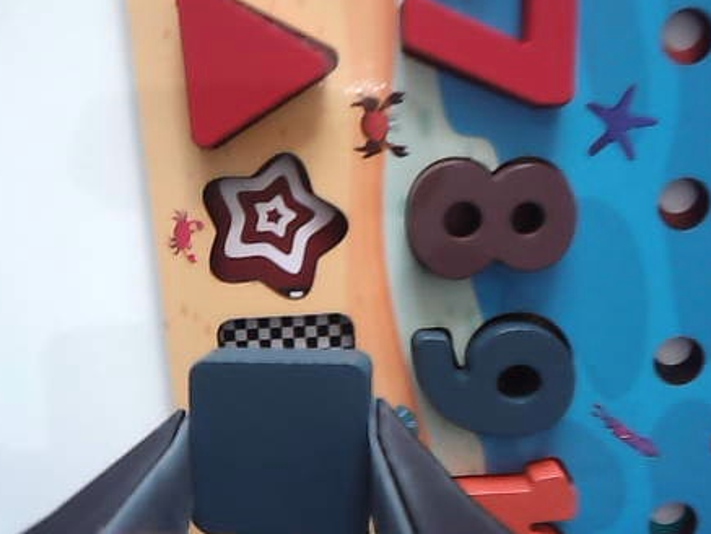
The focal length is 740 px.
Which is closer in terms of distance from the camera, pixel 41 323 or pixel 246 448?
pixel 246 448

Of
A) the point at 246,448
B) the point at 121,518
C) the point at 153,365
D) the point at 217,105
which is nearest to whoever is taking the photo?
the point at 121,518

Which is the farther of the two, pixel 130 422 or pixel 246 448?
pixel 130 422

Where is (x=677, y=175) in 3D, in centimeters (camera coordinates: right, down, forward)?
(7.7, -2.2, 18.2)

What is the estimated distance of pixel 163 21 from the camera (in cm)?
17.2

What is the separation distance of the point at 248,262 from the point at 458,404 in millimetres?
63

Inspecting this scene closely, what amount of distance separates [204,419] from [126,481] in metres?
0.023

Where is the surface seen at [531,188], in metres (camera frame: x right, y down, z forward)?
(0.041, -0.018, 0.174)

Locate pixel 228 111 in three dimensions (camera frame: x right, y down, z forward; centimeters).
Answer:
(-2.9, -3.5, 16.8)

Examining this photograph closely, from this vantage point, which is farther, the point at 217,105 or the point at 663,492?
the point at 663,492

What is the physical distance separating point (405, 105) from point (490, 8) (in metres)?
0.028

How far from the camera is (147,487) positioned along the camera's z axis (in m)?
0.086

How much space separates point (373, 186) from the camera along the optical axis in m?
0.180

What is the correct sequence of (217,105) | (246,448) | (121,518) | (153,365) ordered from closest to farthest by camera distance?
(121,518)
(246,448)
(217,105)
(153,365)

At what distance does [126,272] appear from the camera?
0.183 m

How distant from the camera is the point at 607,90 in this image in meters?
0.178

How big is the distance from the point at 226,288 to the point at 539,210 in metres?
0.078

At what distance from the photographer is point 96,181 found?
178 mm

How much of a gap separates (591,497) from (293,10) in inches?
5.65

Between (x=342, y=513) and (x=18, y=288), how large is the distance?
112mm

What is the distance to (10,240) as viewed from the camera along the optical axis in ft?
0.581

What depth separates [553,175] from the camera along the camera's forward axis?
0.174 m

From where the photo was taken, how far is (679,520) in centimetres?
20.2
